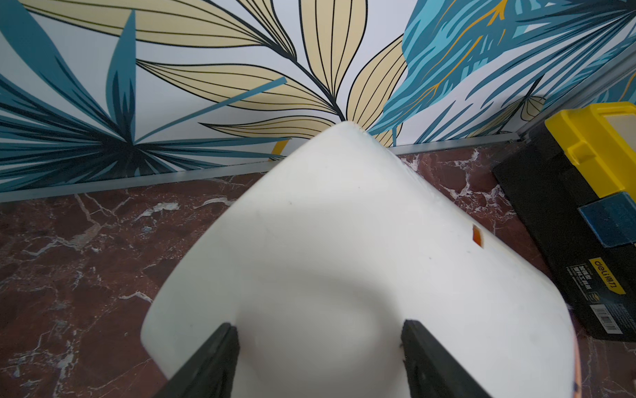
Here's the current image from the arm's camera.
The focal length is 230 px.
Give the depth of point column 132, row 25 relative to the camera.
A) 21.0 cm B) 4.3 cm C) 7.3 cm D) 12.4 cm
A
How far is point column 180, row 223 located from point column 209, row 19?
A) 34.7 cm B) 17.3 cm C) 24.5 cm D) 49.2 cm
C
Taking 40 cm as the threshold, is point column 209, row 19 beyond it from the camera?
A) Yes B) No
B
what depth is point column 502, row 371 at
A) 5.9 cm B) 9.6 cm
B
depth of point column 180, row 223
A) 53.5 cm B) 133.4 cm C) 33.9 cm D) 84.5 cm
C
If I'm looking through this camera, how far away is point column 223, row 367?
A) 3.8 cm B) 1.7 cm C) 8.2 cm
C
